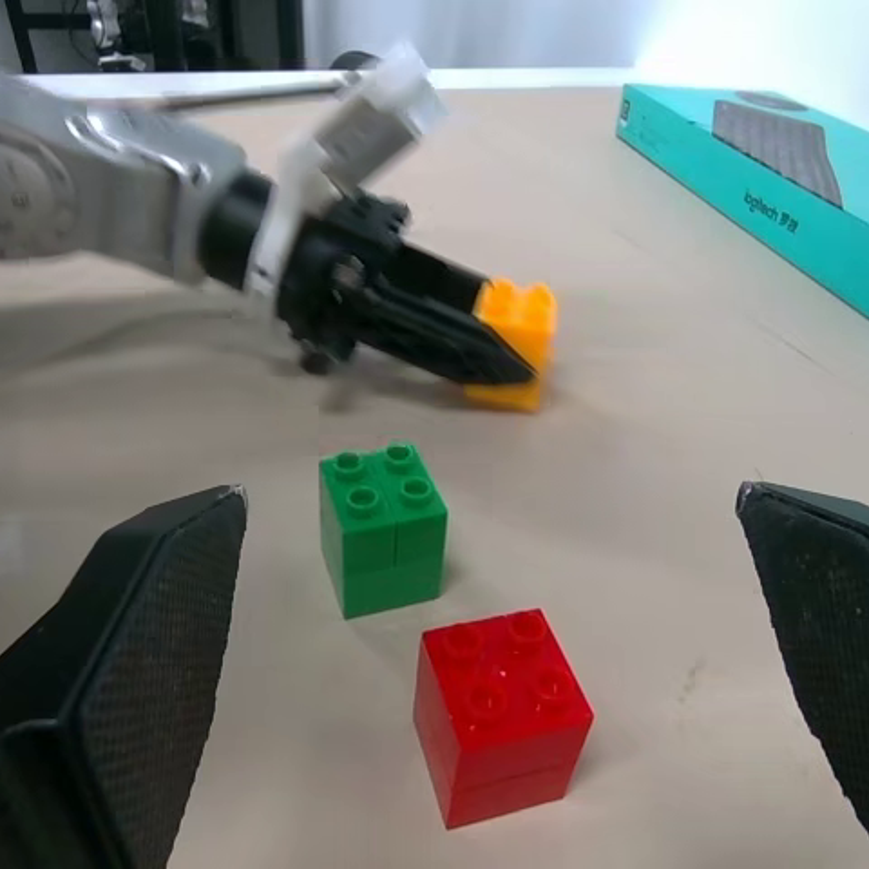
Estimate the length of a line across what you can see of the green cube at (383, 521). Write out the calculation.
Physical size ≈ 4.4 cm
Edge pixels: (371, 453), (398, 605)
Apparent size = sqrt((398 - 371)^2 + (605 - 453)^2) = 154 px
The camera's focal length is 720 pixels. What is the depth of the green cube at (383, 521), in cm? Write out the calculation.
Depth = focal length * physical size / apparent size = 720 * 4.4 / 154 = 20.6 cm
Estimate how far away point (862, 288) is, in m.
0.40
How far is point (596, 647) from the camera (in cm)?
20.3
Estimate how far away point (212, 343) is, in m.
0.32
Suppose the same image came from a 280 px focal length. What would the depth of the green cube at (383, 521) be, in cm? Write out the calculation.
Depth = focal length * physical size / apparent size = 280 * 4.4 / 154 = 8.0 cm
